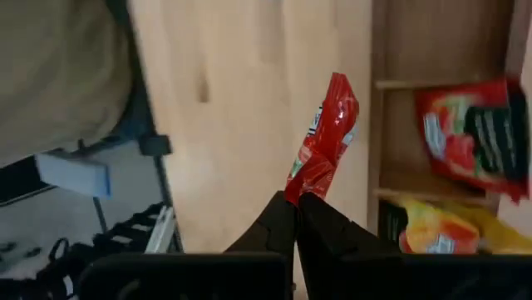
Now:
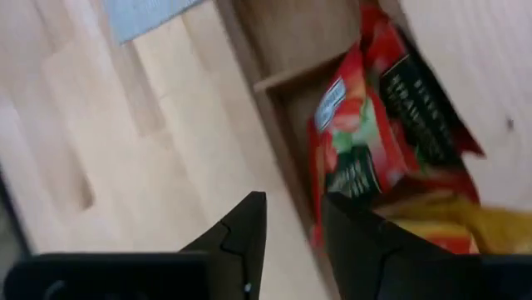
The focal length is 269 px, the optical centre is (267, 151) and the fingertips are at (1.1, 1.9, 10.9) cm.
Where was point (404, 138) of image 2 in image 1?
[471, 149]
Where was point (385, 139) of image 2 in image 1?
[455, 143]
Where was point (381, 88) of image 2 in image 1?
[468, 113]
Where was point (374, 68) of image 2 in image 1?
[473, 101]
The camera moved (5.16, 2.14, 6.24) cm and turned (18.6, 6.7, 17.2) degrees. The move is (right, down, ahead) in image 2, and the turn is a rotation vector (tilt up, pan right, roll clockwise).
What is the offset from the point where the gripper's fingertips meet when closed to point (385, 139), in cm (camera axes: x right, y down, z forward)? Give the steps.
Match in image 1: (455, 143)
Lens distortion: small
Without the rotation = (455, 143) rotated by (-18.6, -6.7, -17.2) degrees = (416, 180)
Shift in y = 180 - 139 = 41 px
Pixels from centre = 180 - 151 = 29 px
Depth = (focal length * move down - pixels from centre * move ahead) / shift = (269 * 2.14 - 29 * 6.24) / 41 = (575.66 - 180.96) / 41 = 394.7 / 41 = 9.6 cm
Right of the camera = (x - centre x) * depth / focal length = (385 - 267) * 9.6 / 269 = 4.2 cm
Down from the camera = (y - centre y) * depth / focal length = (139 - 151) * 9.6 / 269 = -0.4 cm
From the fingertips = (right, down, depth) - fingertips = (4.2, -0.4, 9.6) - (1.1, 1.9, 10.9) = (3.1, -2.3, -1.3) cm
If I closed now, would that point be between the fingertips? no
